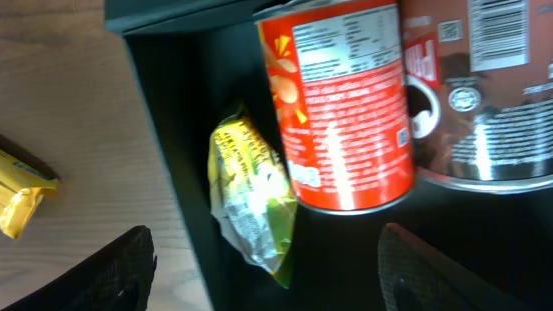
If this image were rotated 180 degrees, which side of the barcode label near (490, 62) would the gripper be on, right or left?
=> Right
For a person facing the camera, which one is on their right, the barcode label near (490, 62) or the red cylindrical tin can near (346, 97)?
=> The red cylindrical tin can
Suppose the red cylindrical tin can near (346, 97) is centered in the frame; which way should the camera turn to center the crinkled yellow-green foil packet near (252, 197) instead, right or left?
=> Left
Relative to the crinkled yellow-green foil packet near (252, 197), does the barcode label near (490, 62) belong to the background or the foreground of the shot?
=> The foreground
